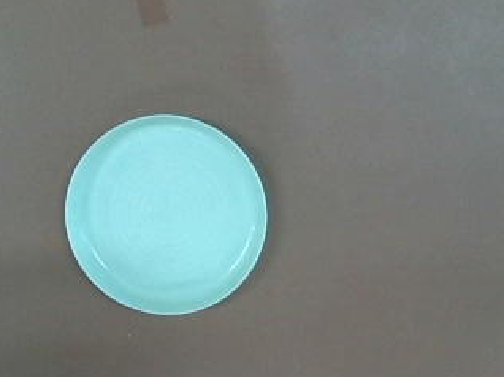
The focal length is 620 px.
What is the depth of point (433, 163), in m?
0.56
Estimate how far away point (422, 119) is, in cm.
55.2
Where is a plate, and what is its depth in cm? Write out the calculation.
Pixel: (164, 201)
Edges: (65, 214), (267, 214)
Span in the image = 267 - 65 = 202 px
Actual span ≈ 18.5 cm
Distance from the camera = focal length · actual span / span in the image = 620 · 18.5 / 202 = 56.8 cm
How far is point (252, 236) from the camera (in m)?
0.57
